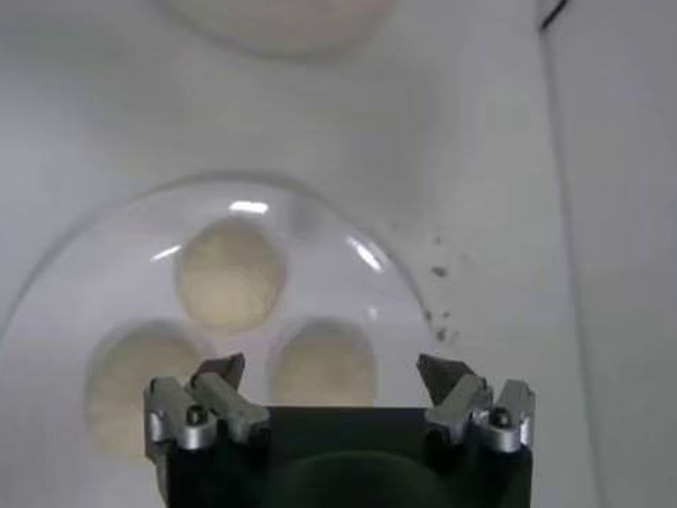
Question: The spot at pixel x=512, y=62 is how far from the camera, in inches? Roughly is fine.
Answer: 20 in

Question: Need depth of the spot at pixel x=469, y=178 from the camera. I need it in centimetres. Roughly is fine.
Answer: 45 cm

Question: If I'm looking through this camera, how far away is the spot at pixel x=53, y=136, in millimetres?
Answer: 335 mm

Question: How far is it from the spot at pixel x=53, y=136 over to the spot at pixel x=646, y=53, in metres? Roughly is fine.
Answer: 0.50 m

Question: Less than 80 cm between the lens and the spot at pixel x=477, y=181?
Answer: yes

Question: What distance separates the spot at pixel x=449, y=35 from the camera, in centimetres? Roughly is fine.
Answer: 49 cm

